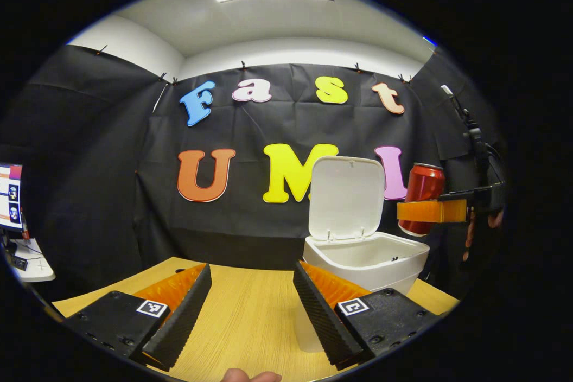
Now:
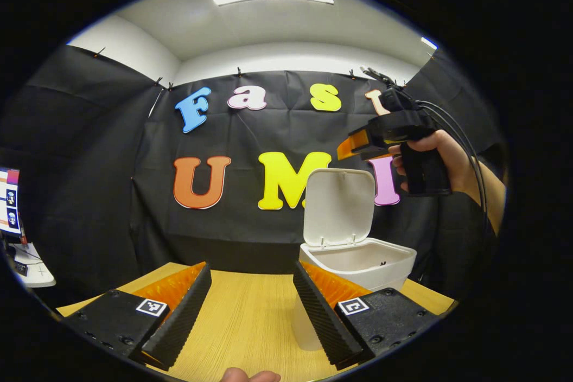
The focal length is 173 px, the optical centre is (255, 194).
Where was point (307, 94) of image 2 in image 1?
[313, 87]
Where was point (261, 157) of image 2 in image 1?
[266, 149]
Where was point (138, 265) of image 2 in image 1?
[140, 259]
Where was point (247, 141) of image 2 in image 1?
[252, 133]
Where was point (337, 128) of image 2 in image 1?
[344, 121]
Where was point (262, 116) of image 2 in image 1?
[268, 109]
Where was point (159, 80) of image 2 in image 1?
[163, 75]
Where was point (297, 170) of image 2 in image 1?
[303, 162]
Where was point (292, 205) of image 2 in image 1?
[298, 198]
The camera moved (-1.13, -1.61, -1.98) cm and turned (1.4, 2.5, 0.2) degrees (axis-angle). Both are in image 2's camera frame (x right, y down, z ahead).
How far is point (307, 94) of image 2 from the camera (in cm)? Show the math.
Match in image 1: (313, 87)
Lens distortion: too large to triangulate
Depth ≈ 78.1 cm
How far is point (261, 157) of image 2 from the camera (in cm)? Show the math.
Match in image 1: (266, 149)
Lens distortion: too large to triangulate
Depth ≈ 77.4 cm
